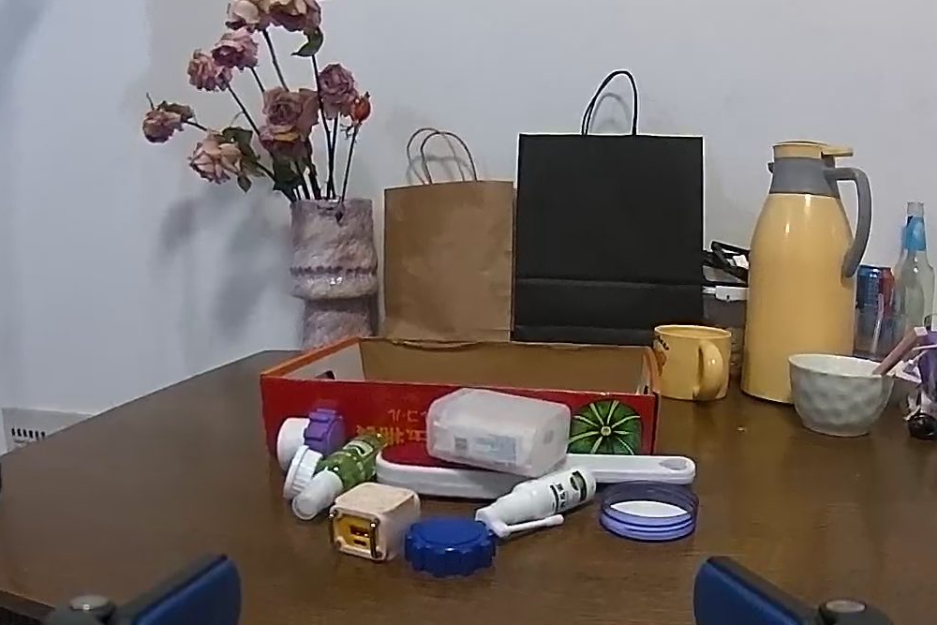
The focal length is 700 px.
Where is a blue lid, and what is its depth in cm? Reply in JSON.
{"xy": [453, 543], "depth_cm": 39.4}
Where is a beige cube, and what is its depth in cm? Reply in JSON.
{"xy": [373, 518], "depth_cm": 40.1}
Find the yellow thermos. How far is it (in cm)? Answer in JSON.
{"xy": [806, 275], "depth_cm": 72.5}
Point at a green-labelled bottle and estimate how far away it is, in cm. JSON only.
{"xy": [348, 463], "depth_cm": 49.8}
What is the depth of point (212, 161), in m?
0.884
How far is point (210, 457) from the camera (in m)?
0.591
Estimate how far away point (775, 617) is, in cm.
9.7
